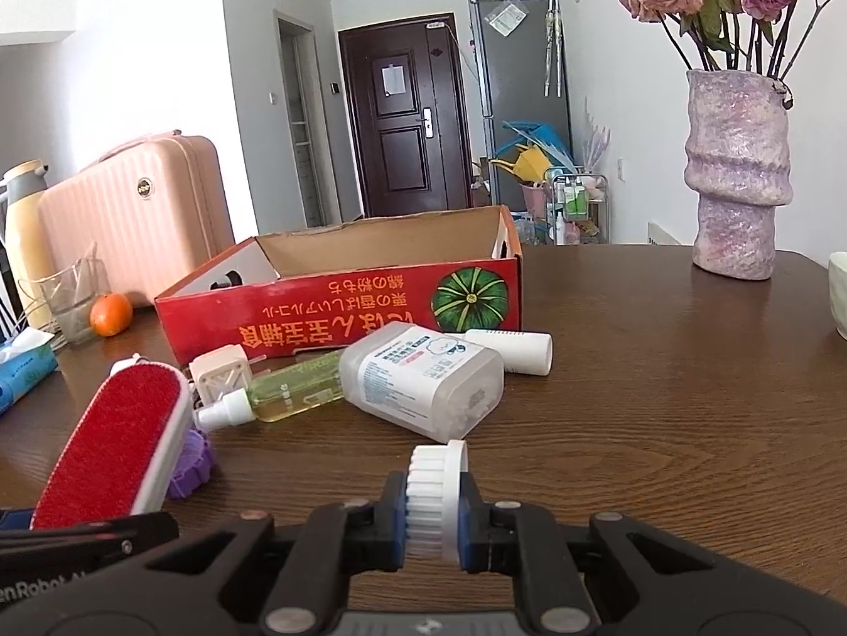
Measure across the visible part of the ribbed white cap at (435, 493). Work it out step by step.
Real span ≈ 3.2 cm
Opposite edges: (430, 558), (439, 445)
Apparent span = √((439 - 430)² + (558 - 445)²) = 113 px
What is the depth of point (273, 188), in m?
2.944
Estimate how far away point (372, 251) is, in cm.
56.9
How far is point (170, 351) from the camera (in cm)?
45.4
